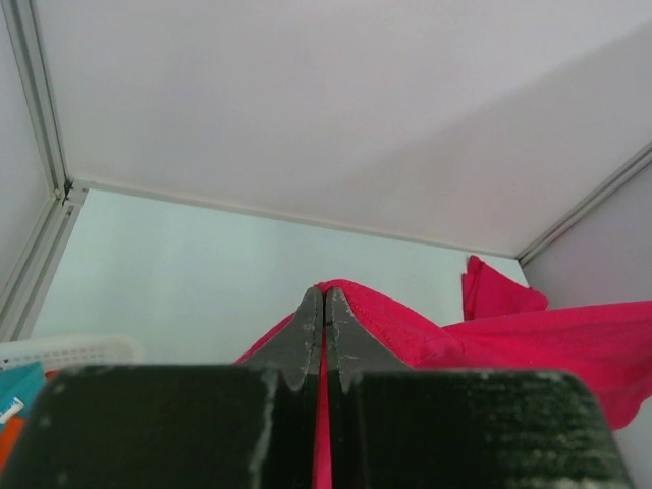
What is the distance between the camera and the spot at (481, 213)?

about 39.5 in

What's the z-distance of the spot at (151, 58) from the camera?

about 24.7 in

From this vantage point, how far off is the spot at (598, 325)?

about 8.8 in

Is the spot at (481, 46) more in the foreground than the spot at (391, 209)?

yes

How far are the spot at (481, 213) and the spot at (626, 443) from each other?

about 23.0 in

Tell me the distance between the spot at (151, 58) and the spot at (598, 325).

about 27.0 in

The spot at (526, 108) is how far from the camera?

about 29.9 in

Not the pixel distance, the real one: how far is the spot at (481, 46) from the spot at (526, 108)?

about 7.0 in

